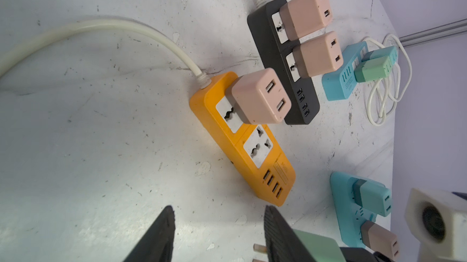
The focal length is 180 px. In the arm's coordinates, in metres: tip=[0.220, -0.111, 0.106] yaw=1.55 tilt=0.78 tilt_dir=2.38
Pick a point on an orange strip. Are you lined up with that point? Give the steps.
Orange strip: pixel (229, 141)
Going straight down, the gripper lands at: (166, 179)
Offset right in the picture ≈ 0.052 m
Offset up in the picture ≈ 0.033 m
Picture right, in the arm's axes = (cos(yaw), sin(yaw)) = (cos(1.55), sin(1.55)) = (0.021, 1.000)
Picture up, in the arm's axes = (-sin(yaw), cos(yaw)) = (-1.000, 0.021)
Move = offset right * picture right + offset up * picture up = 0.052 * (0.021, 1.000) + 0.033 * (-1.000, 0.021) = (-0.032, 0.053) m
Target = tip + move = (0.220, -0.111) + (-0.032, 0.053) = (0.188, -0.058) m
Length of the move = sqrt((-0.032)^2 + 0.053^2) = 0.062 m
Lined up (within 0.02 m)? 0.062 >= 0.02, so no
